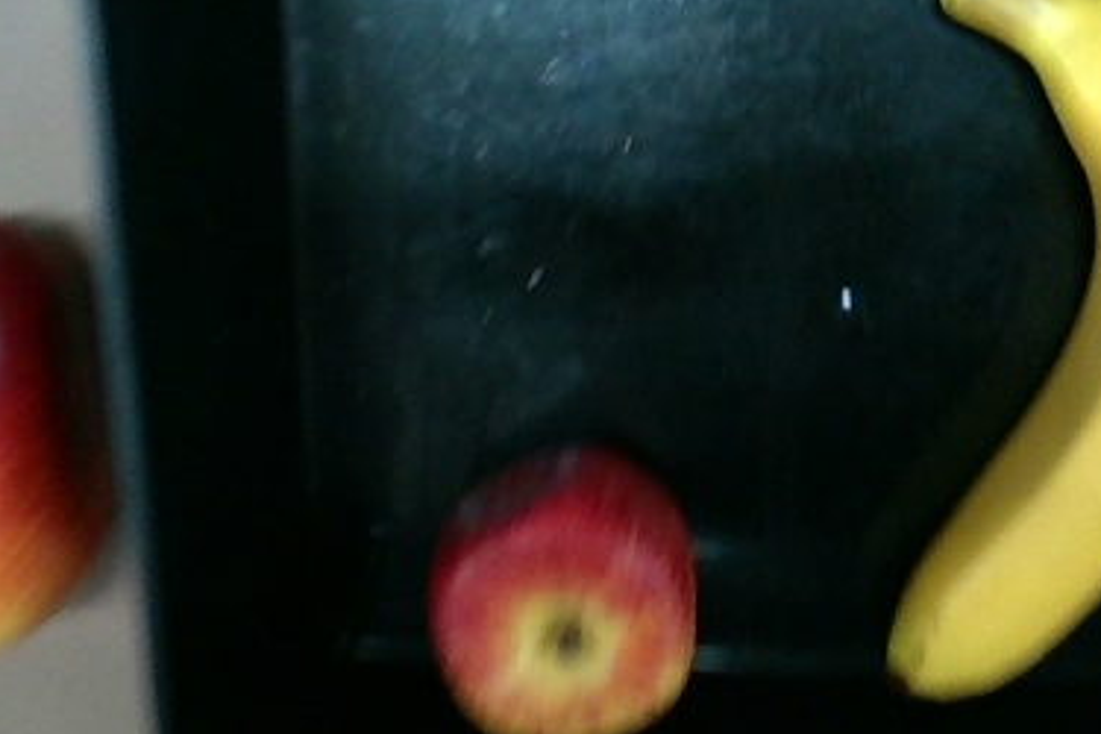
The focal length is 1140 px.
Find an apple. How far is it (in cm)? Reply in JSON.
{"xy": [565, 573], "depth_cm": 26.5}
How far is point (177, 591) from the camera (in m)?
0.239
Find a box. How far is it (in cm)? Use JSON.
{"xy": [550, 110], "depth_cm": 29.1}
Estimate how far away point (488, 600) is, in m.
0.269
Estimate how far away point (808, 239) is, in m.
0.299
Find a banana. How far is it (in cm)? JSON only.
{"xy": [1084, 482], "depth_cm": 27.6}
